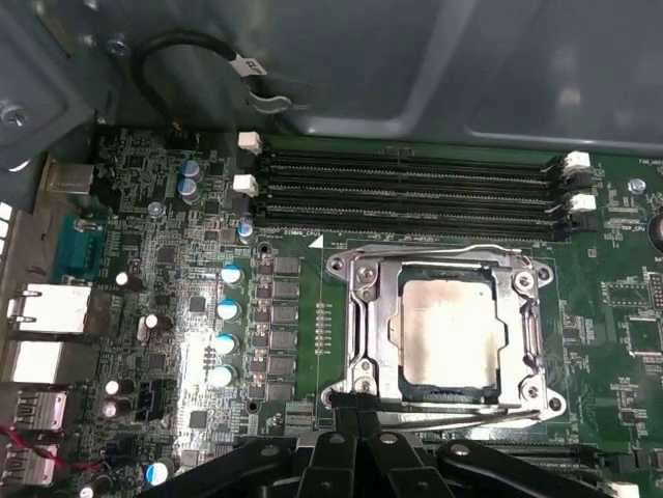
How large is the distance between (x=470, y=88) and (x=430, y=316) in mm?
95

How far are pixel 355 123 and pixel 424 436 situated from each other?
142 millimetres

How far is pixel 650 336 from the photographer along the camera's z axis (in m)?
0.18

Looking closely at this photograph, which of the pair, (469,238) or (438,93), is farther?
(469,238)

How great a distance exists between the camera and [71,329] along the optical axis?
0.471 feet

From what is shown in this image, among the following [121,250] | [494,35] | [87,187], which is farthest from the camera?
[121,250]

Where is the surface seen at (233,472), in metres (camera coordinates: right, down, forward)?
(-0.023, 0.051, 0.096)

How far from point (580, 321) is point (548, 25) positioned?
4.90 inches

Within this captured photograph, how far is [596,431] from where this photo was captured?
0.568 ft

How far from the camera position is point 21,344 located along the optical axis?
0.466 feet

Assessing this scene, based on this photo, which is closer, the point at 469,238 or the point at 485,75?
the point at 485,75

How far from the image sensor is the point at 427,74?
6.28 inches

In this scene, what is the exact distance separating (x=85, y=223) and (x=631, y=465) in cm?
24.2

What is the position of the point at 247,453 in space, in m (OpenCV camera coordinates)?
(-0.021, 0.049, 0.101)

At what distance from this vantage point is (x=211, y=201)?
0.19 meters

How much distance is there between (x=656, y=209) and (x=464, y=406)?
0.459 feet

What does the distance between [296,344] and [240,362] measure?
0.080ft

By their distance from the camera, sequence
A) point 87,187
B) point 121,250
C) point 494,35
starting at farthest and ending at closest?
point 121,250 → point 87,187 → point 494,35

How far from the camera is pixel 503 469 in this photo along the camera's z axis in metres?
0.10

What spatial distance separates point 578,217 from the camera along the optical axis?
0.18 meters

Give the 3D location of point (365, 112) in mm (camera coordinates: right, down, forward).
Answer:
(16, -65, 188)

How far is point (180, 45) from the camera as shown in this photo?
0.15 metres
